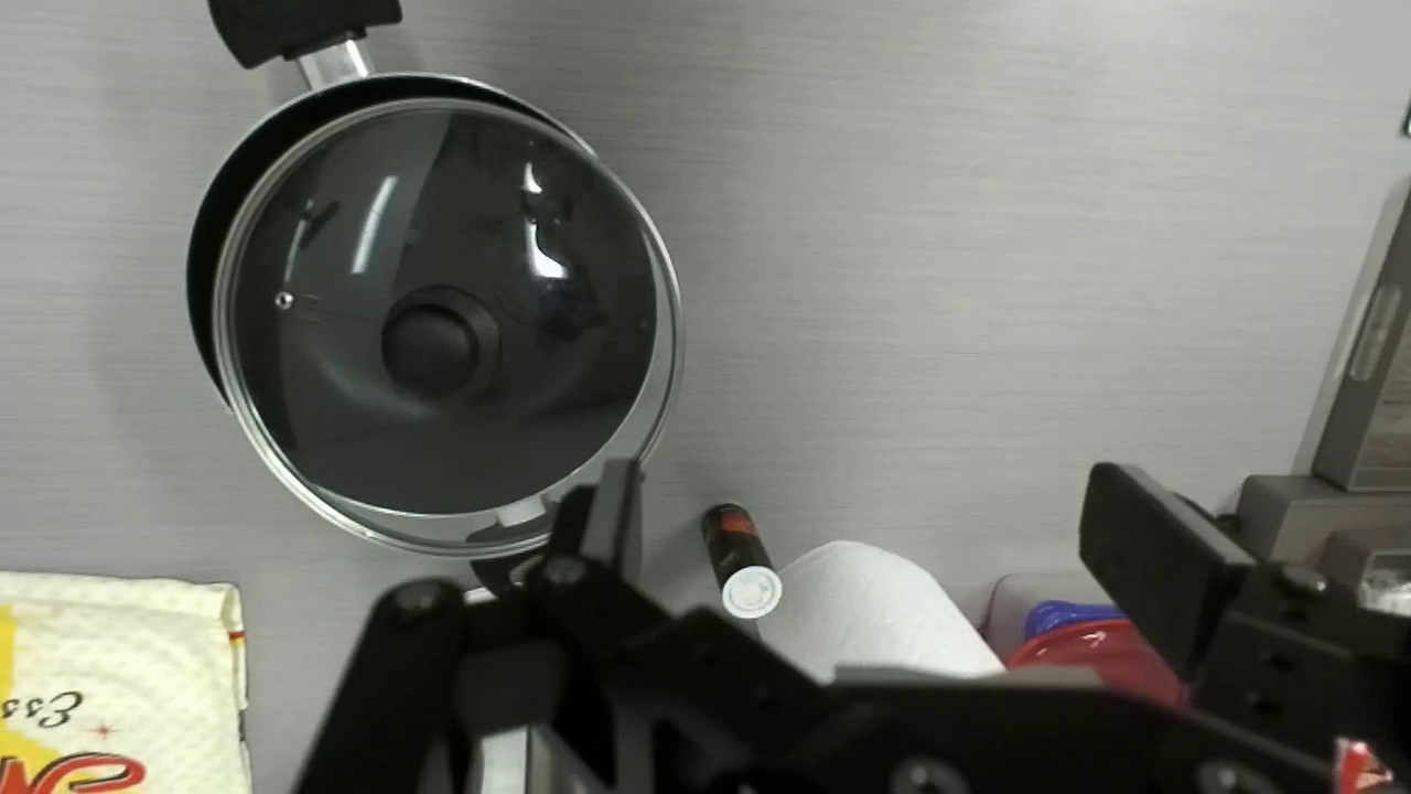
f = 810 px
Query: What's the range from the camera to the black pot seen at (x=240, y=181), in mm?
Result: roughly 396mm
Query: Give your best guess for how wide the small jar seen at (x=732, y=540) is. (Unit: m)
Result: roughly 0.039m
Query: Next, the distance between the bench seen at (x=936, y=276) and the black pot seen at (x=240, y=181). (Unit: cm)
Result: roughly 43.4cm
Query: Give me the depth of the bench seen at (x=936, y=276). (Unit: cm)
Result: roughly 58.2cm
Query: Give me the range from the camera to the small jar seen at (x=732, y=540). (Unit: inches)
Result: roughly 22.0in
